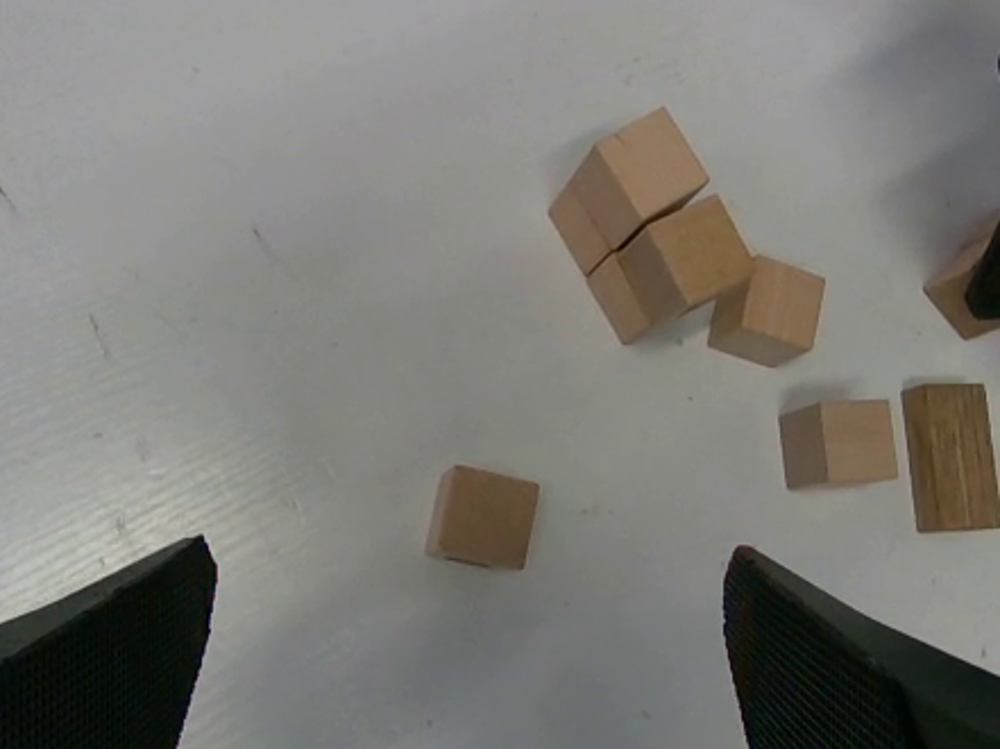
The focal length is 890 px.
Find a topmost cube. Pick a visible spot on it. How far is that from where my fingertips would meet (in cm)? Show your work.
Where the fingertips would meet: pixel (462, 558), depth ≈ 14.9 cm
Topmost cube: pixel (640, 173), depth ≈ 28.9 cm
Forward = object depth − fingertip depth = 28.9 − 14.9 = 14.0 cm
Right of the fingertips ≈ 5.2 cm
Down from the fingertips ≈ -10.9 cm
Total distance = √(forward² + right² + down²) = √(14.0² + 5.2² + (-10.9)²) = 18.5 cm
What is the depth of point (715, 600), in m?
0.338
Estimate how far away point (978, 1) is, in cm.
40.6
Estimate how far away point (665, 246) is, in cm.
28.7
